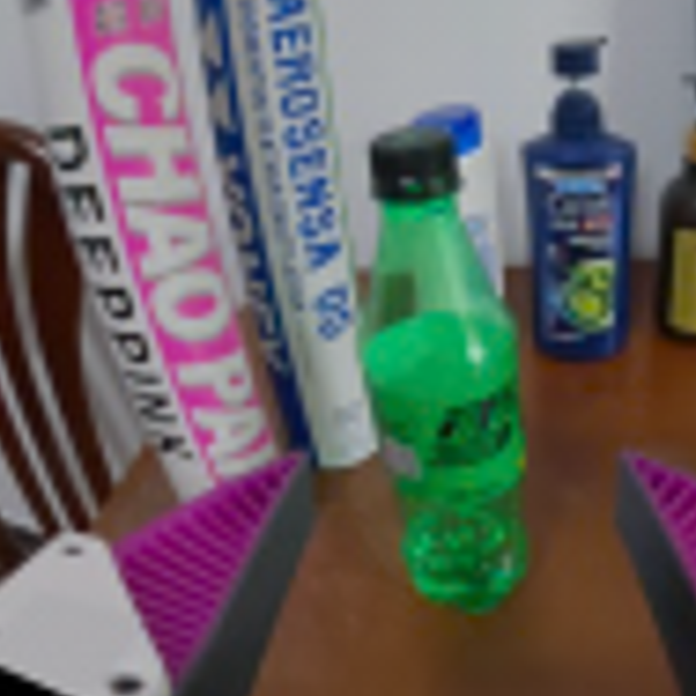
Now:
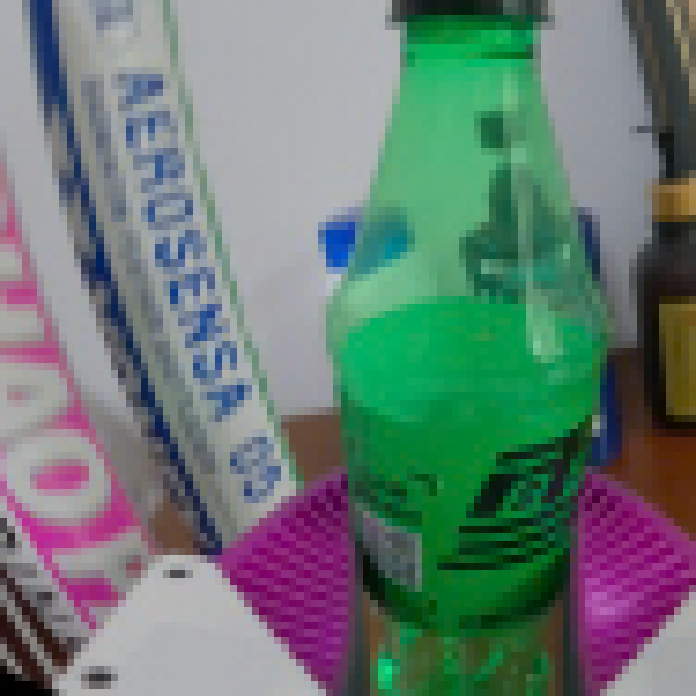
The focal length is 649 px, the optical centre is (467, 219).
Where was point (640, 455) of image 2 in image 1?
[640, 353]
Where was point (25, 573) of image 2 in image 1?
[145, 381]
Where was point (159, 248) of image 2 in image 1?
[287, 131]
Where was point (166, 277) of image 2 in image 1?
[289, 154]
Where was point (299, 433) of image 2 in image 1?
hidden
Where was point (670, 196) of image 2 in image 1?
out of view
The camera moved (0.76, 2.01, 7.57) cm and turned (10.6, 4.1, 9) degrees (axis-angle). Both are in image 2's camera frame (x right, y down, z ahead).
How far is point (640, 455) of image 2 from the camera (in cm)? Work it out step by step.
Match in image 1: (640, 353)
Lens distortion: too large to triangulate
Depth by eye ≈ 41.1 cm
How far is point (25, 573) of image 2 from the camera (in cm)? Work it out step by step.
Match in image 1: (145, 381)
Lens distortion: too large to triangulate
Depth by eye ≈ 16.2 cm
